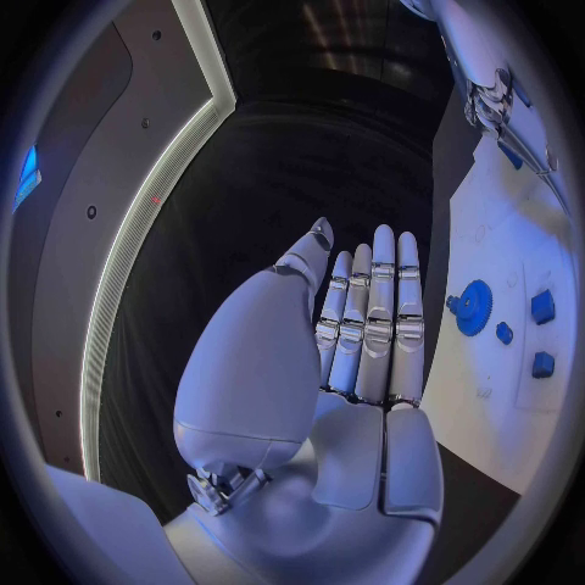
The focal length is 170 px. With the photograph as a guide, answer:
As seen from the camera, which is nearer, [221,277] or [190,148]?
[221,277]

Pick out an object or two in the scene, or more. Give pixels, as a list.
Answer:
- board (512, 233)

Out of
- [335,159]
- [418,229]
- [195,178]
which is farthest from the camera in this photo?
[195,178]

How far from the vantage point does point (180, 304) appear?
711mm

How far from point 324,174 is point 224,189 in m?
0.574

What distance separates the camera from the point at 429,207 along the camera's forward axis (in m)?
0.587

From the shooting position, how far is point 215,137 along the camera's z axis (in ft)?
3.692

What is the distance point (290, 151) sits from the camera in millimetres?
828

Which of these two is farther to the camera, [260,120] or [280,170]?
[260,120]

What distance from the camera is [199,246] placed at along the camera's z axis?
0.777 metres

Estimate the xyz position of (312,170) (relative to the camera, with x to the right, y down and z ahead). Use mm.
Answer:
(90, -505, 757)

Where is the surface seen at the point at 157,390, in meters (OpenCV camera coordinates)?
(-0.705, 0.402, 0.618)

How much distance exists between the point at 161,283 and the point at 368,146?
1.339m

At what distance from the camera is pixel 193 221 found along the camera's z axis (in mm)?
845

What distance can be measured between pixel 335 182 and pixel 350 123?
48.4 cm

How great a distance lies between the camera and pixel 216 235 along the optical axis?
0.769 meters

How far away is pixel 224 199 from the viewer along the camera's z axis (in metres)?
0.830

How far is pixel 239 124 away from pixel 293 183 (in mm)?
905
